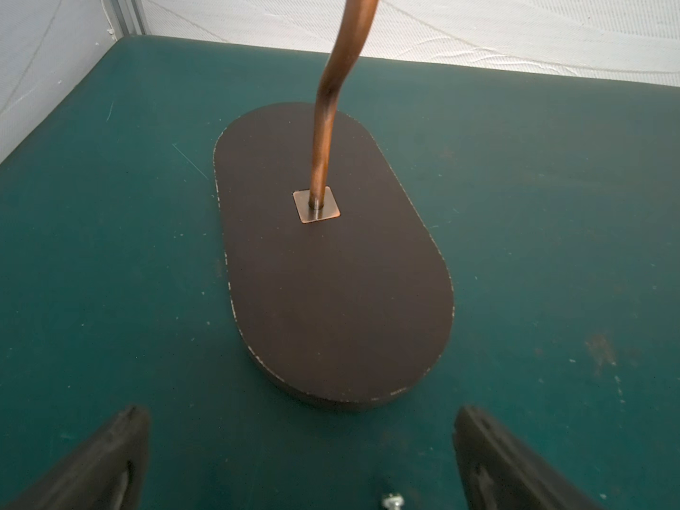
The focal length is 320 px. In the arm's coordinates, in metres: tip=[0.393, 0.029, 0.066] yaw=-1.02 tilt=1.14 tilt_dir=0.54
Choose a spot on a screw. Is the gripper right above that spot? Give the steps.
Screw: pixel (394, 501)
Going straight down, the gripper lands at: (301, 453)
Offset right in the image: about 0.037 m
Offset up in the image: about -0.016 m
Image right, in the arm's axes = (cos(yaw), sin(yaw)) = (cos(-1.02), sin(-1.02)) = (0.523, -0.852)
Image up, in the arm's axes = (-sin(yaw), cos(yaw)) = (0.852, 0.523)
Move = offset right * image right + offset up * image up = 0.037 * (0.523, -0.852) + (-0.016) * (0.852, 0.523) = (0.006, -0.040) m
New position = tip + move = (0.393, 0.029) + (0.006, -0.040) = (0.399, -0.011) m
Length of the move = sqrt(0.006^2 + (-0.040)^2) = 0.040 m
Lined up (within 0.02 m)? 0.040 >= 0.02, so no
